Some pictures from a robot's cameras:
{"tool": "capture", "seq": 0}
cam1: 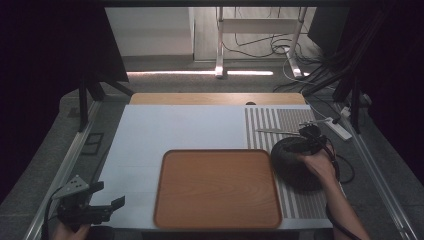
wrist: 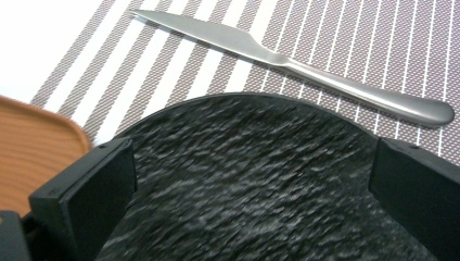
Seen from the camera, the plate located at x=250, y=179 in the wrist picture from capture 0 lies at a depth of 0.127 m.
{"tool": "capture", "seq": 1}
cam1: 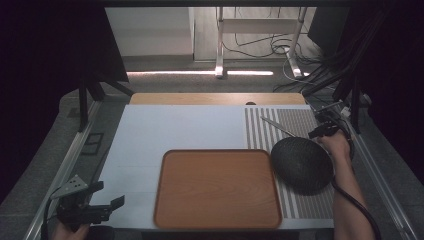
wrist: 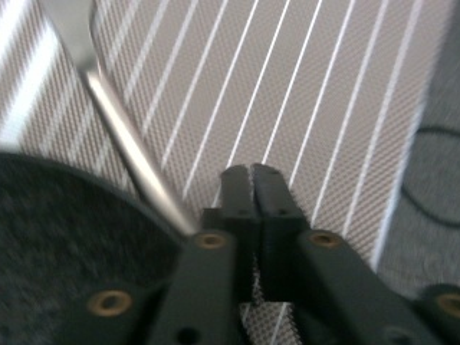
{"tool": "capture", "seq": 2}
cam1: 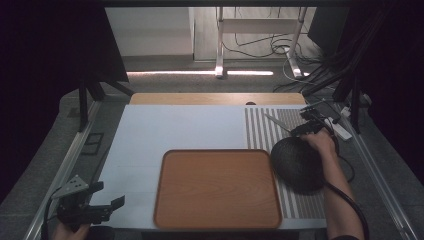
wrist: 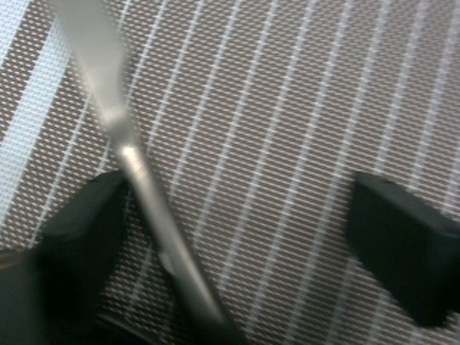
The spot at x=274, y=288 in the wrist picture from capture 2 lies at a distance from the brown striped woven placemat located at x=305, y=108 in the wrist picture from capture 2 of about 0.061 m.
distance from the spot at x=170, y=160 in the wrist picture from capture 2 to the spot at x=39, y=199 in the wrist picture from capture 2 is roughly 0.046 m
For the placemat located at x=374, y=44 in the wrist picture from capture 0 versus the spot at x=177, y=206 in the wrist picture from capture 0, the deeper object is the placemat located at x=374, y=44 in the wrist picture from capture 0.
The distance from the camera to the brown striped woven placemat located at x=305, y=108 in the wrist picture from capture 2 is 0.110 m.
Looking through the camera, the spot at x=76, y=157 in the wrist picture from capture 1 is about 0.129 m away.
